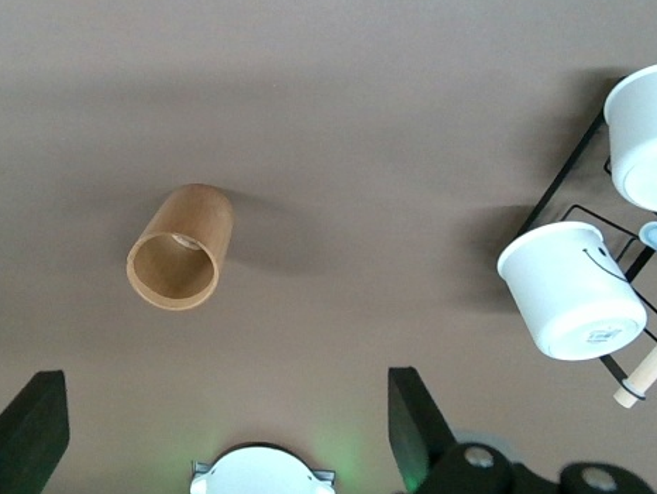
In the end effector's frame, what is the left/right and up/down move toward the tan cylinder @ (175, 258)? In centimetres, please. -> 7.8 centimetres left / 7.1 centimetres down
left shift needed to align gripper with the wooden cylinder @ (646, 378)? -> nope
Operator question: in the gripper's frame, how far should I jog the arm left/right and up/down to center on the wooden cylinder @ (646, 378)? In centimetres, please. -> 31.7 centimetres right / 13.3 centimetres down
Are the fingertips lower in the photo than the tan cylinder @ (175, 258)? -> yep
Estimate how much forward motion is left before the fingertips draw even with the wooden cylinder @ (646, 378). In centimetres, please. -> 25.1 centimetres
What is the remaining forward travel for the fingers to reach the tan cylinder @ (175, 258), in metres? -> 0.390 metres
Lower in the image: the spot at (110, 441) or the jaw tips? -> the spot at (110, 441)
